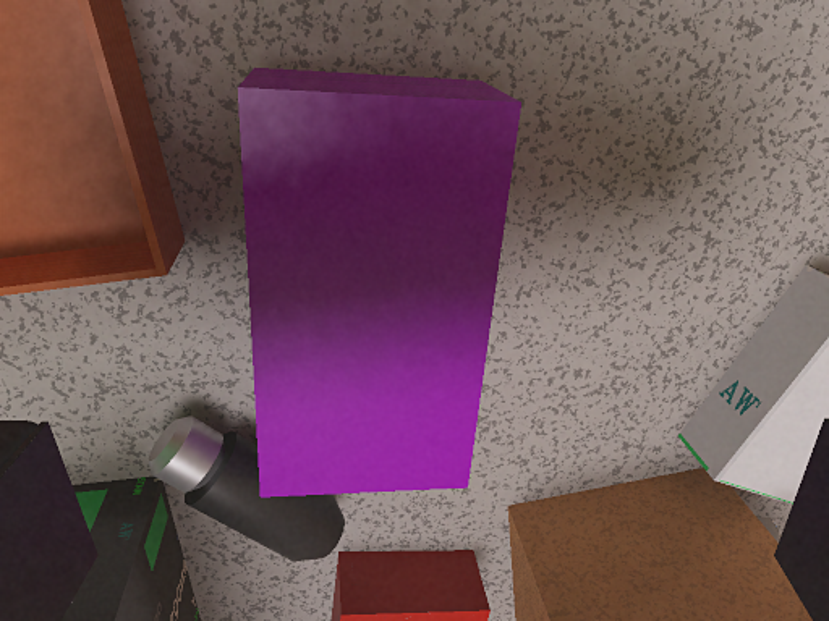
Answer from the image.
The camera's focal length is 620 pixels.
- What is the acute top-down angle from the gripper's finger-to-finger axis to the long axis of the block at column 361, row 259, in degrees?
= 85
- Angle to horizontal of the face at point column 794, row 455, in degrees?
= 0
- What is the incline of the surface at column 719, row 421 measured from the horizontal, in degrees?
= 90
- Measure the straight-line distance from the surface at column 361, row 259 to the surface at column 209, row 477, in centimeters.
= 7.5
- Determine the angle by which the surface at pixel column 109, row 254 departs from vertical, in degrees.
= 0
